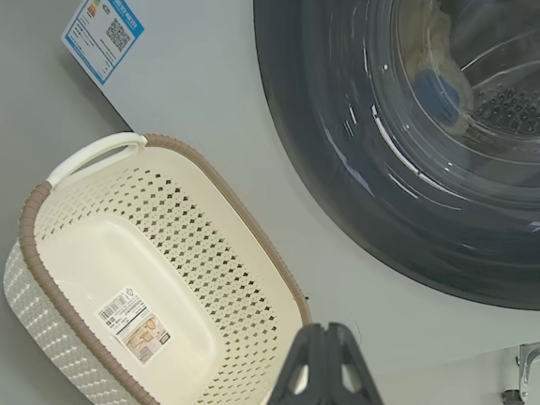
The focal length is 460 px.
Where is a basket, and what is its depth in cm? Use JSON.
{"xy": [156, 298], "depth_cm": 55.3}
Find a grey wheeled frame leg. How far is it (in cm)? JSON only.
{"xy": [517, 395], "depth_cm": 124.4}
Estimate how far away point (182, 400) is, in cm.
52.7
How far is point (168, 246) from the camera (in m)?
0.54
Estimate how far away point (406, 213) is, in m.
0.45
